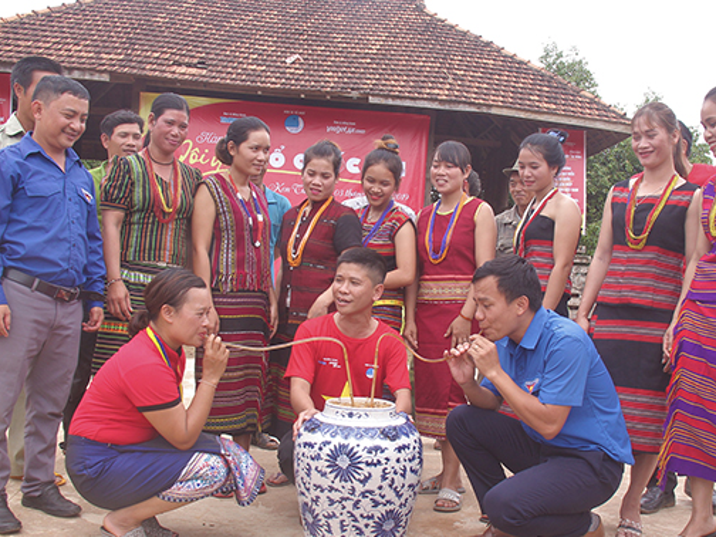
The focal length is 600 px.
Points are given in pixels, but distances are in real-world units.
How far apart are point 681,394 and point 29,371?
2870 mm

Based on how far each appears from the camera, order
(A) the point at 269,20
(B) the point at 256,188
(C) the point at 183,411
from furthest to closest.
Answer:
(A) the point at 269,20, (B) the point at 256,188, (C) the point at 183,411

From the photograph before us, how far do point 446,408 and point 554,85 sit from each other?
8.83 meters

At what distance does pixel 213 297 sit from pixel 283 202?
109cm

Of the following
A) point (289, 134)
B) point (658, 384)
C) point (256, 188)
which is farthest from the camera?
point (289, 134)

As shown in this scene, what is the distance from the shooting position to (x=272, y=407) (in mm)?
3265

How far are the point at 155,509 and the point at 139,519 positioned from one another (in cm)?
7

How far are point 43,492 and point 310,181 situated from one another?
1.91 meters

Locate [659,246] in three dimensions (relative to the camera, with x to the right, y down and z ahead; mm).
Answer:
(1422, -104, 2838)

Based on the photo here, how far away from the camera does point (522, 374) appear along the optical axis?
2.46 metres

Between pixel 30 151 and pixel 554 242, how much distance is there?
8.08 ft

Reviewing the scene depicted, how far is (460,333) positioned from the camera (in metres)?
3.05

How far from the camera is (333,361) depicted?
8.84ft

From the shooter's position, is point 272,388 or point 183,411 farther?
point 272,388

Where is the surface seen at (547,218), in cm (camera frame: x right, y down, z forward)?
(96, -26, 305)

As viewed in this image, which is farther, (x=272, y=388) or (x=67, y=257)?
(x=272, y=388)

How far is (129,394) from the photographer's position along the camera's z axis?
227 centimetres

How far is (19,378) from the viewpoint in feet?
8.36

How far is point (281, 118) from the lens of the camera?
956cm

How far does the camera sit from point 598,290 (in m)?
3.02

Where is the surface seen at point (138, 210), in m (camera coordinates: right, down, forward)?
(-1.09, -0.29, 3.00)

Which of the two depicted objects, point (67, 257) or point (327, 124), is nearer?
point (67, 257)

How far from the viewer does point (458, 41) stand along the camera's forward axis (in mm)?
11619
